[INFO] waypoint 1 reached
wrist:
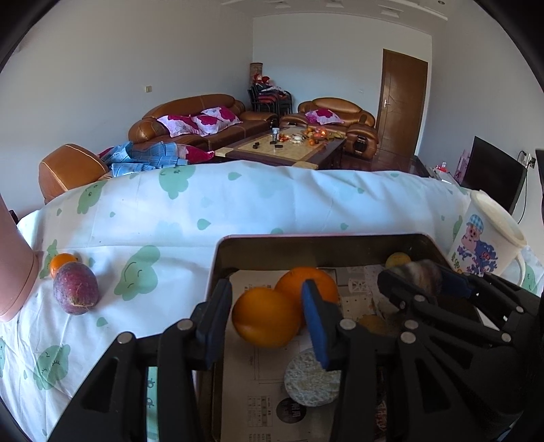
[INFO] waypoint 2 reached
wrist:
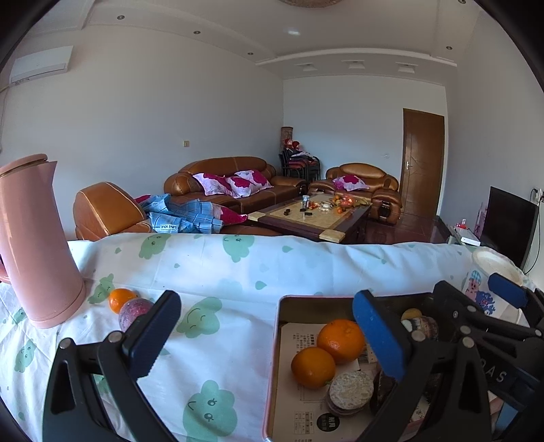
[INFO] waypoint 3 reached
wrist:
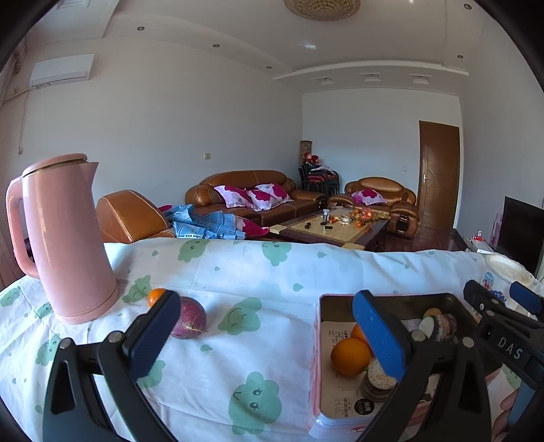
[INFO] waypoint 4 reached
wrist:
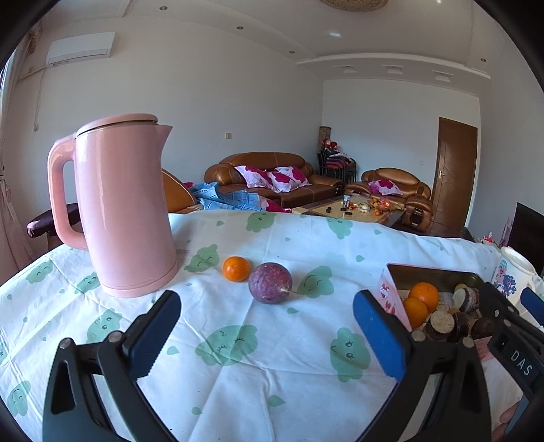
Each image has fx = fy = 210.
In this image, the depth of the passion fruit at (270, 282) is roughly 0.23 meters.
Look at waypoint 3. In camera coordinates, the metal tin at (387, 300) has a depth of 0.21 meters.
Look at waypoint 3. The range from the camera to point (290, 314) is 0.25 meters.
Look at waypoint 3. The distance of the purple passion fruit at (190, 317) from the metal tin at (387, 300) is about 0.23 meters.
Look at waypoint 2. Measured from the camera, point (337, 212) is 1.77 meters away.
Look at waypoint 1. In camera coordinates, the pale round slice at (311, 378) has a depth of 0.09 meters.
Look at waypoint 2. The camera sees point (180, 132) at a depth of 2.41 meters.
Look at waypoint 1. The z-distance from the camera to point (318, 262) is 0.18 meters.
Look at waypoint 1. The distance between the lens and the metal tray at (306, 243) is 0.16 meters.
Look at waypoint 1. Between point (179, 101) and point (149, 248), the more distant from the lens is point (179, 101).
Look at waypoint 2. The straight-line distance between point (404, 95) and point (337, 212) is 3.37 meters.
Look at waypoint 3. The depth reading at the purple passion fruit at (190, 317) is 0.20 meters.
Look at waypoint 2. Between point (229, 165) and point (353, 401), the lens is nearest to point (353, 401).
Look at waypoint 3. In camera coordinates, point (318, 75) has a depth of 3.05 meters.
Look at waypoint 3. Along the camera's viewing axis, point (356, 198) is 3.19 meters out.
